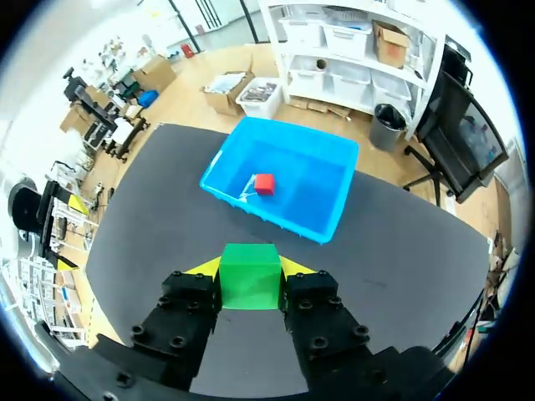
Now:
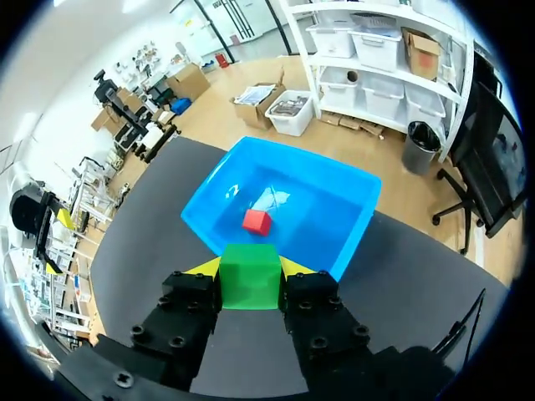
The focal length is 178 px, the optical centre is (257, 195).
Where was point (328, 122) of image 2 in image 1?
[297, 106]
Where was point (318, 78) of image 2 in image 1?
[287, 65]
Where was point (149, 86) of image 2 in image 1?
[115, 81]
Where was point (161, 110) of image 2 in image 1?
[128, 105]
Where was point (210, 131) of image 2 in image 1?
[180, 121]
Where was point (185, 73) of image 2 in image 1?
[151, 66]
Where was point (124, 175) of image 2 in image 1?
[96, 175]
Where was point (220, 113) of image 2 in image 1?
[189, 102]
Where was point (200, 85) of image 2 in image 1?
[166, 77]
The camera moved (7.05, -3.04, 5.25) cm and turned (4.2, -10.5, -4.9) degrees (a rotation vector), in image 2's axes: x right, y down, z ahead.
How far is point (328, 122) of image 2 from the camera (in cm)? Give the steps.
Match in image 1: (297, 106)
Lens distortion: too large to triangulate
Depth: about 128.5 cm
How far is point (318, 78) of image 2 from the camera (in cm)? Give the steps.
Match in image 1: (287, 65)
Lens distortion: too large to triangulate
Depth: about 106.0 cm
